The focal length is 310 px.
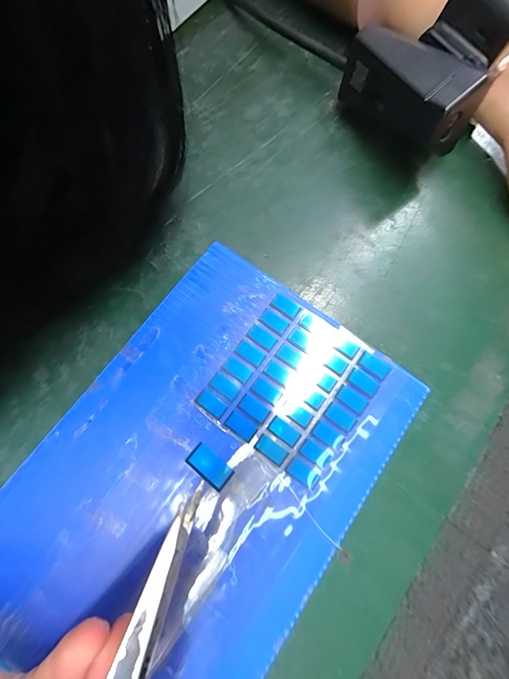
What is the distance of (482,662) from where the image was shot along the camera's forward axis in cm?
12.4

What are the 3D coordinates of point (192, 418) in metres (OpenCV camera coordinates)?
(-0.027, 0.034, 0.137)

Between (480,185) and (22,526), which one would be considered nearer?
(22,526)

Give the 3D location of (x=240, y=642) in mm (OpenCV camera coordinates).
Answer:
(-5, 116, 120)

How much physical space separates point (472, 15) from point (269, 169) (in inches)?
4.53

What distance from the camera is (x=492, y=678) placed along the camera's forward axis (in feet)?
0.40

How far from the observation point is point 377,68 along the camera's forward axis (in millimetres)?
153

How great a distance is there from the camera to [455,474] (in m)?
0.14

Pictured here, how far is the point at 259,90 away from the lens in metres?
0.19

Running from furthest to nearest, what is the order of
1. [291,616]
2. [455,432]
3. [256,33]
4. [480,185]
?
[256,33]
[480,185]
[455,432]
[291,616]

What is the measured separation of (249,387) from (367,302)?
74mm

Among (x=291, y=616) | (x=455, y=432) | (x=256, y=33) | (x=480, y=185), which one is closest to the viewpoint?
(x=291, y=616)

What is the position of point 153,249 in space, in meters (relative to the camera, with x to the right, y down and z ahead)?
(-0.052, -0.046, 0.161)

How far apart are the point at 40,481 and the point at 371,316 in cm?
16.6

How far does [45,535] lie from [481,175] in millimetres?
283

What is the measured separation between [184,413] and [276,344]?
0.168 ft

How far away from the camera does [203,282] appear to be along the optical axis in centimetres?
15.1

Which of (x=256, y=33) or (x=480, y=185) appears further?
(x=256, y=33)

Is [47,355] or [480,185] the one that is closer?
[47,355]

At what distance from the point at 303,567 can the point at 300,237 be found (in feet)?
0.49

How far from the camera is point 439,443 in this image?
0.464ft

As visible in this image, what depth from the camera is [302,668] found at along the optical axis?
12.3 cm

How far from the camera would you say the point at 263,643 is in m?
0.12
